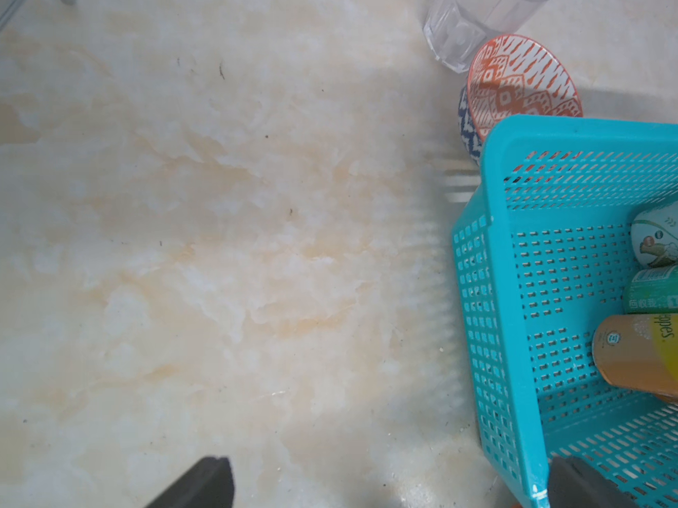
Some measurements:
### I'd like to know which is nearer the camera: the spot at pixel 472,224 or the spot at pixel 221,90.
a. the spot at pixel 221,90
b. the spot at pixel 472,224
b

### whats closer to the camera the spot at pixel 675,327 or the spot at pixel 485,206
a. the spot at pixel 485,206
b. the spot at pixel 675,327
a

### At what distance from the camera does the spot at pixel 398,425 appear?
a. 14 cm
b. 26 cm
b

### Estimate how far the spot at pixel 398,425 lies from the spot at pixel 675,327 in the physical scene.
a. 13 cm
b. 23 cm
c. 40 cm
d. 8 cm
b

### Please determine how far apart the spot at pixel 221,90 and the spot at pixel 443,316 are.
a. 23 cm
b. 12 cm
a

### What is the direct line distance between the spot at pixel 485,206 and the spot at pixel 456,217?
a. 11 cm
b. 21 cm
a

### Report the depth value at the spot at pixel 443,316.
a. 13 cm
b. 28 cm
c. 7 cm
b

